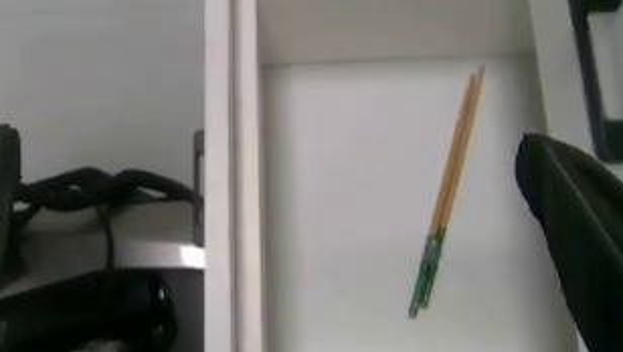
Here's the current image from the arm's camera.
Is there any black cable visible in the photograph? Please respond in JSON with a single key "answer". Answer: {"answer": "yes"}
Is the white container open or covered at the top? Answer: Open
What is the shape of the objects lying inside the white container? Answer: Long, thin and straight
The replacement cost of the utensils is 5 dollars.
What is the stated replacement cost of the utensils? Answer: 5 dollars
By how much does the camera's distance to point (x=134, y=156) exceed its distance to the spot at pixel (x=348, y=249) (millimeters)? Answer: Point (x=134, y=156) is 448 millimeters farther back.
